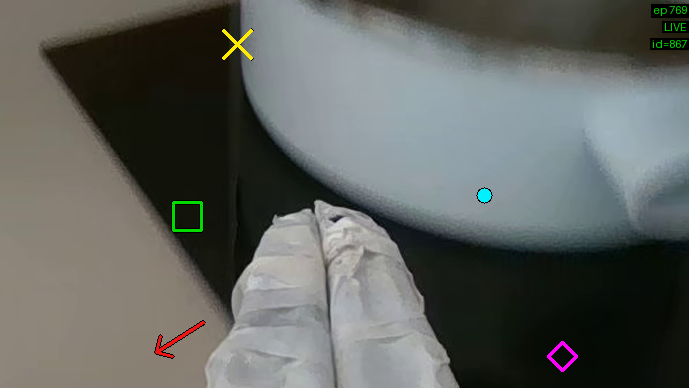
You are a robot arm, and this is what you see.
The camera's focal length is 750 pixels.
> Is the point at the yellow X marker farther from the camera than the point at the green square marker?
yes
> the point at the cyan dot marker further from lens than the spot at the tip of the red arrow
yes
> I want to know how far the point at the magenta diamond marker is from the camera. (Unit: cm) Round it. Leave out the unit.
33
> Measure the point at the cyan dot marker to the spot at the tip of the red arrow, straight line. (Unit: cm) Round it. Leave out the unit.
17
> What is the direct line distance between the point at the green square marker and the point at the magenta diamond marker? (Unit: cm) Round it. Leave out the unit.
19
